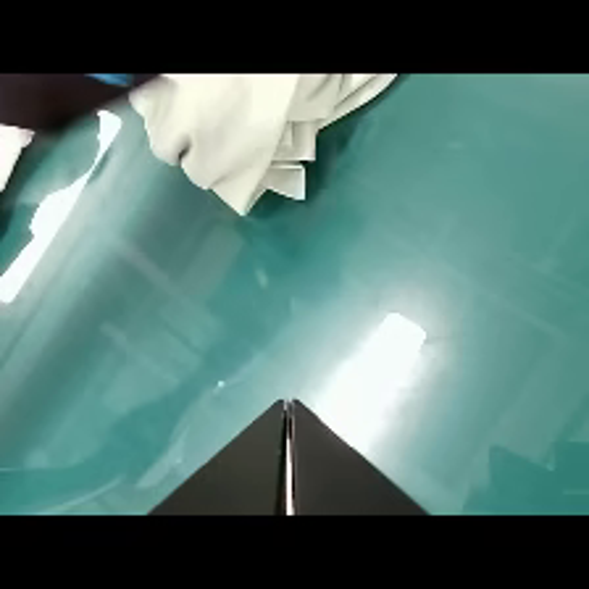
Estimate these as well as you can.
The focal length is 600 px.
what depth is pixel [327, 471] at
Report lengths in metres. Roughly 0.123m
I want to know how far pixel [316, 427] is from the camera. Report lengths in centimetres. Roughly 14.8cm
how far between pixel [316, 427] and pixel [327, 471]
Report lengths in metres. Roughly 0.026m
